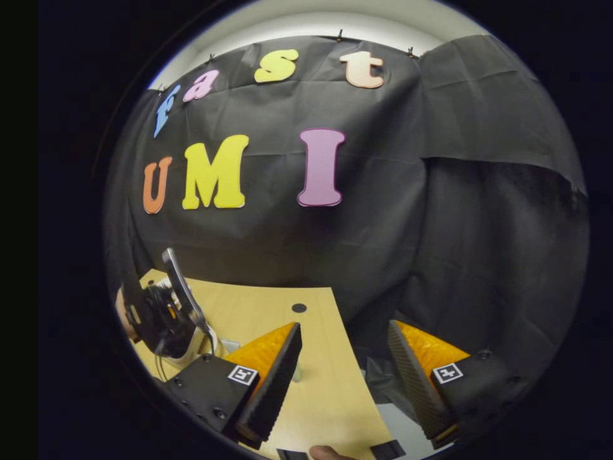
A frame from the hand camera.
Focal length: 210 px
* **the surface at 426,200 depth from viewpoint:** 0.82 meters
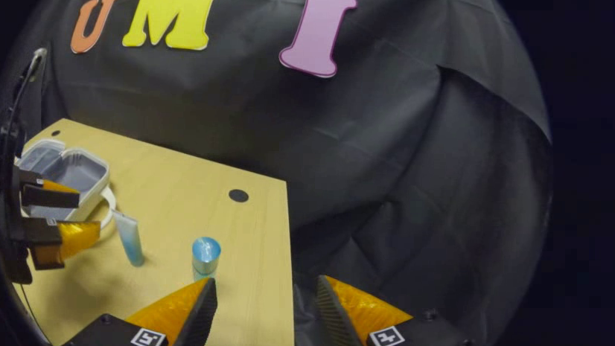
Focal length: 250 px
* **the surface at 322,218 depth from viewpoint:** 0.97 meters
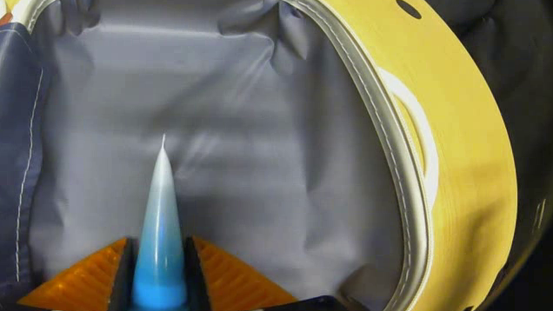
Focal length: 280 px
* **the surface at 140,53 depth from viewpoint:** 0.16 meters
